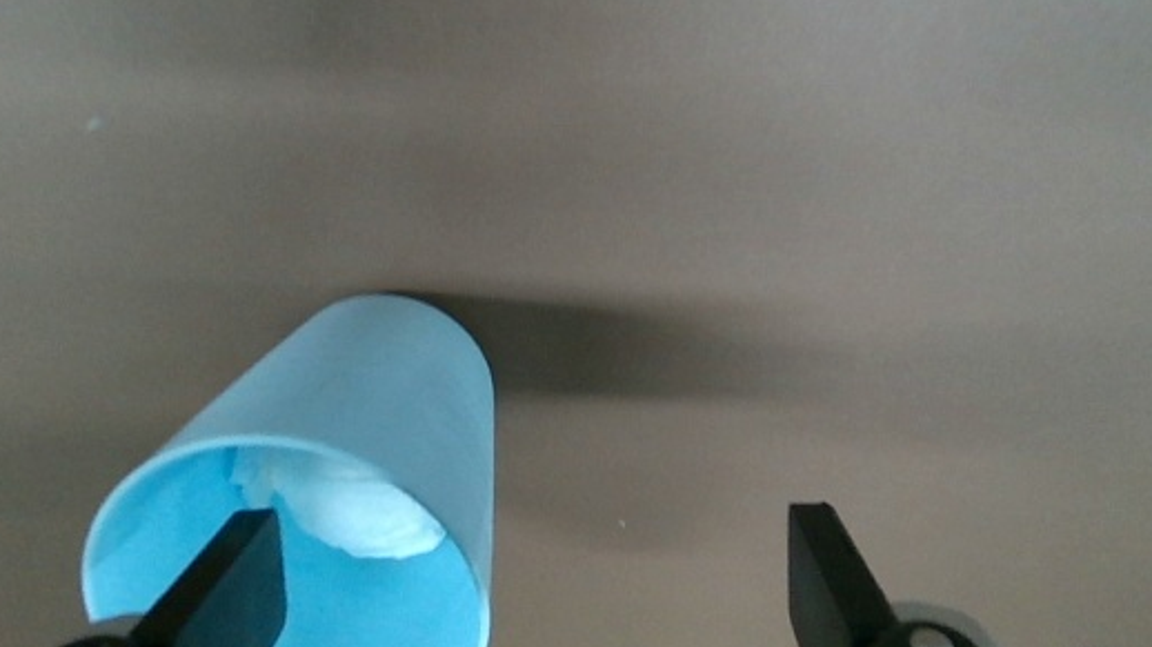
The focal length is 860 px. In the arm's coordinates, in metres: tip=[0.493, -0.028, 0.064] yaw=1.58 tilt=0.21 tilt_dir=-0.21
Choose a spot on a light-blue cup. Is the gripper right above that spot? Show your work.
Light-blue cup: at (359, 427)
Where the gripper would land: (562, 346)
Gap right in the image ≈ -0.032 m
Gap up in the image ≈ 0.020 m, after correcting for the viewing angle (in raw pixels, the point is below the landing spot)
Image right, in the arm's axes = (cos(yaw), sin(yaw)) = (cos(1.58), sin(1.58)) = (-0.009, 1.000)
Image up, in the arm's axes = (-sin(yaw), cos(yaw)) = (-1.000, -0.009)
Move = gap right * image right + gap up * image up = -0.032 * (-0.009, 1.000) + 0.020 * (-1.000, -0.009) = (-0.020, -0.032) m
Goal = tip + move = (0.493, -0.028) + (-0.020, -0.032) = (0.473, -0.060) m
Distance to move = sqrt((-0.020)^2 + (-0.032)^2) = 0.038 m
Lined up (within 0.02 m)? 0.038 >= 0.02, so no
